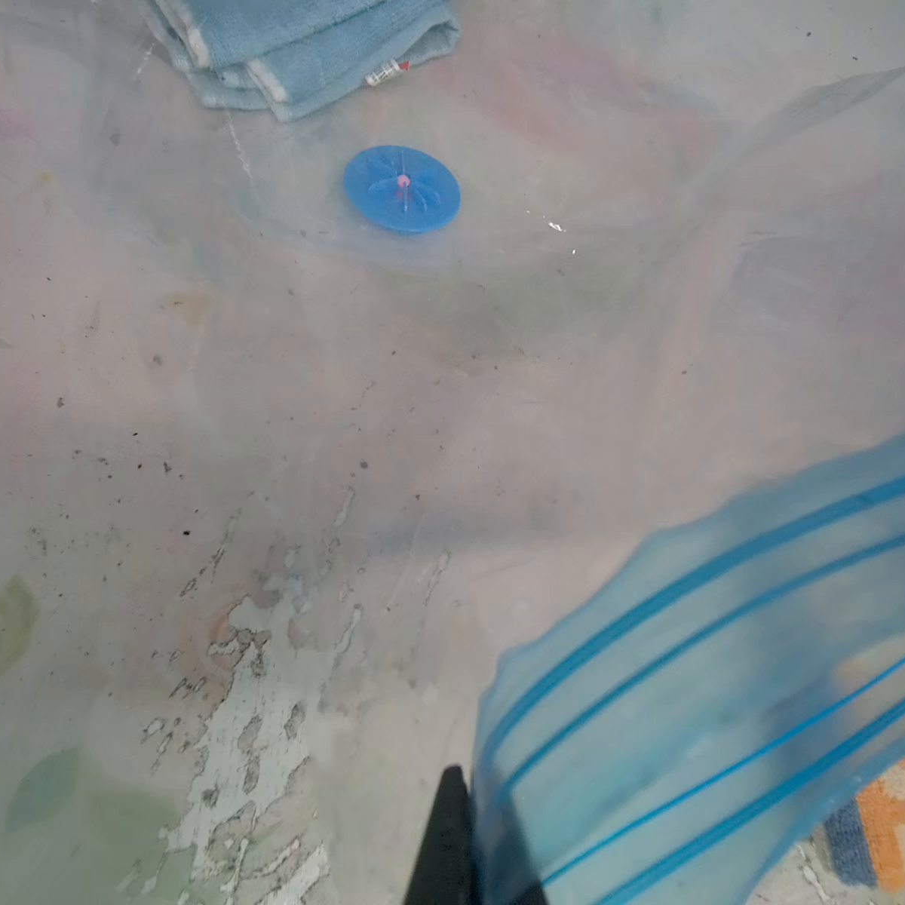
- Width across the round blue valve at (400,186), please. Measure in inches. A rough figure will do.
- Somewhere near 2 in.
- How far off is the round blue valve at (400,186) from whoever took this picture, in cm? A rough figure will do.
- It's roughly 24 cm from the lens.
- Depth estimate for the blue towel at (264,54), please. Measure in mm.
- Roughly 243 mm from the viewpoint.
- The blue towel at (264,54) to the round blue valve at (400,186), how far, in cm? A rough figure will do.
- Best guess: 9 cm.
